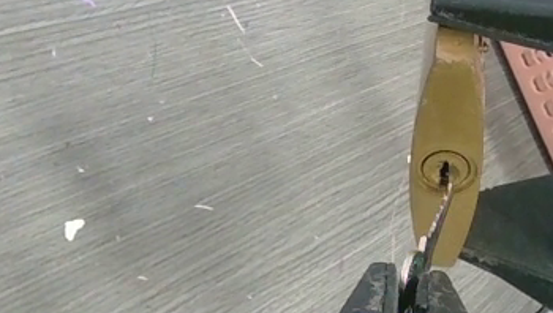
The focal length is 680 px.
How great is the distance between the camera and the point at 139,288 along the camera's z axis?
0.328m

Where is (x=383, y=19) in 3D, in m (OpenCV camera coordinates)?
(0.075, -0.095, 0.477)

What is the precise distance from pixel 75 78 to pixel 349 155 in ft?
0.534

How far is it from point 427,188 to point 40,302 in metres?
0.202

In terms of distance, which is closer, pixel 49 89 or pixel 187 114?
pixel 49 89

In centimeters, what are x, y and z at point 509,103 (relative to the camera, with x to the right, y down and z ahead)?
(19.0, -4.4, 53.7)

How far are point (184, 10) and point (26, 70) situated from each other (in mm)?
92

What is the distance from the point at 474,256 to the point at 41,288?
0.196 m

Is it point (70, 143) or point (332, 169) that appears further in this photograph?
point (332, 169)

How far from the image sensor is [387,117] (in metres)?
0.453

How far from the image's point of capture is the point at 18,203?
0.312 m

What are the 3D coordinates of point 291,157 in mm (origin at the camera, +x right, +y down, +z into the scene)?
(10, 1, 398)

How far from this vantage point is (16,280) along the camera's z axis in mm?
302

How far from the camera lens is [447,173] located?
0.158 metres

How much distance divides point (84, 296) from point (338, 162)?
169 millimetres

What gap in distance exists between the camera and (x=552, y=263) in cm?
18.0

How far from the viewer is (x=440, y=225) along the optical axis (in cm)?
16.8

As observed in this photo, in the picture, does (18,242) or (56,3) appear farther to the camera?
(56,3)

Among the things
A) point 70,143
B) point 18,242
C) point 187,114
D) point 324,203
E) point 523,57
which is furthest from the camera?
point 523,57

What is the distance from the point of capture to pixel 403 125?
458 millimetres

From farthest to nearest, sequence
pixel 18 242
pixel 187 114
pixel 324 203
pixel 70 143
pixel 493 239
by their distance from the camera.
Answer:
pixel 324 203 → pixel 187 114 → pixel 70 143 → pixel 18 242 → pixel 493 239

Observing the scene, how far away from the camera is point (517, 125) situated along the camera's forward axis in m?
0.534

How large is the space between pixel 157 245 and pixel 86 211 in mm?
36
